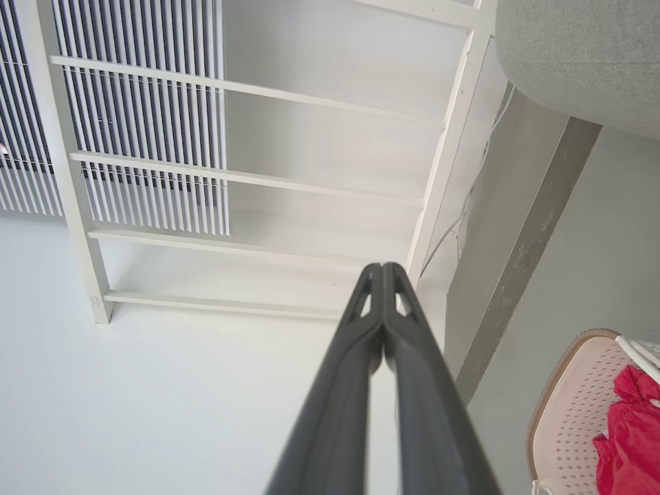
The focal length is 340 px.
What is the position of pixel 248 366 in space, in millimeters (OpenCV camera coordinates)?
(-222, 334, 977)

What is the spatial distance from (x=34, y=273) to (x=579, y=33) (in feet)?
4.360

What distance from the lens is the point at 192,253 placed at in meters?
1.050

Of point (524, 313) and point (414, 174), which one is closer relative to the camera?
point (524, 313)

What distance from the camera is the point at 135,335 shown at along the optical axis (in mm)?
994

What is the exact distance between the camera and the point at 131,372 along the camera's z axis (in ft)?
3.159

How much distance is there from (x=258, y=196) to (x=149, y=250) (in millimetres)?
352

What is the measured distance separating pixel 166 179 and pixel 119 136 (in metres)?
0.128

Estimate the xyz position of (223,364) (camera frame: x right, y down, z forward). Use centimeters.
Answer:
(-29.1, 32.5, 97.6)

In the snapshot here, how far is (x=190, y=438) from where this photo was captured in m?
0.917

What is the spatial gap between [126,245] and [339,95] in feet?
2.465

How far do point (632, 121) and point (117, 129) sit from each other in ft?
2.984

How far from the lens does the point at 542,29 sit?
0.843 ft

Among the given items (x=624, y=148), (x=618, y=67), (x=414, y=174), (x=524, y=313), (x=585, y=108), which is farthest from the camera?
(x=414, y=174)

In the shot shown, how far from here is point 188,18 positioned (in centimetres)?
67.2

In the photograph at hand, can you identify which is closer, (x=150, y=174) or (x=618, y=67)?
(x=618, y=67)

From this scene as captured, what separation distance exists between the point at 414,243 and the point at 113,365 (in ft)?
2.883

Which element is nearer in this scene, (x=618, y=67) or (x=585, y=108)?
(x=618, y=67)

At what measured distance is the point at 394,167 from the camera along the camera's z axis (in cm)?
100.4

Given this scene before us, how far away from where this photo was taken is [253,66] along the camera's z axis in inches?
35.27

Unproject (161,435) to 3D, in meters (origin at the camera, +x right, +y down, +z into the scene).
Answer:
(-0.435, 0.489, 0.917)

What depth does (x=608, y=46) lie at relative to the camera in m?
0.192

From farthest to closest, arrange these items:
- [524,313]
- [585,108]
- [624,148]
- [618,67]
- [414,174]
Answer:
[414,174] > [524,313] > [624,148] > [585,108] > [618,67]
